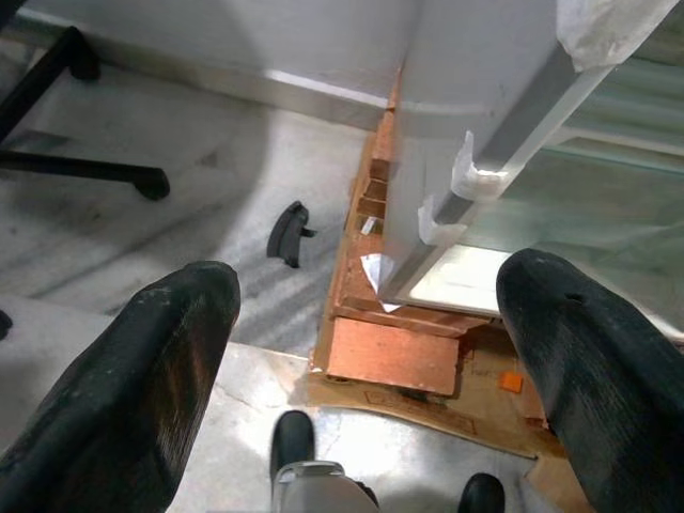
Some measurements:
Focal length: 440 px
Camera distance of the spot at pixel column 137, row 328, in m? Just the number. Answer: 0.065
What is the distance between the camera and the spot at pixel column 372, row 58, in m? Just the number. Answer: 0.739
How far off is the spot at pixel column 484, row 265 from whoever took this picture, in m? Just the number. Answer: 0.552
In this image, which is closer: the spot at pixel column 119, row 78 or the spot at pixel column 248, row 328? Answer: spot at pixel column 248, row 328
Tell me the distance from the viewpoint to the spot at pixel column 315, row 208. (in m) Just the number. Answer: 0.831
